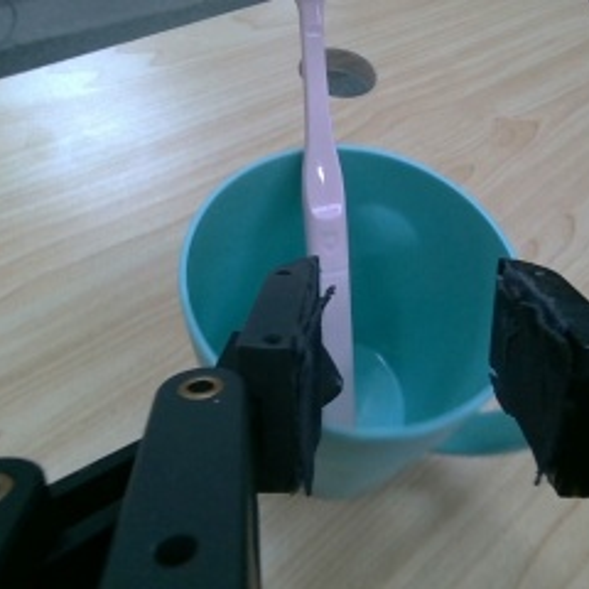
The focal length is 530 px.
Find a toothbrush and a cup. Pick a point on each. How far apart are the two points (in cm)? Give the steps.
Toothbrush: pixel (322, 168), depth ≈ 14.9 cm
Cup: pixel (430, 246), depth ≈ 17.4 cm
Gap across the image ≈ 3.9 cm
Depth gap = 17.4 − 14.9 = 2.5 cm
Straight-line distance = √(gap across the image² + depth gap²) = √(3.9² + 2.5²) = 4.6 cm
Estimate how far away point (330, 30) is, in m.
0.363
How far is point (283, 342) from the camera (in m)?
0.076
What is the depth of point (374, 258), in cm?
19.0
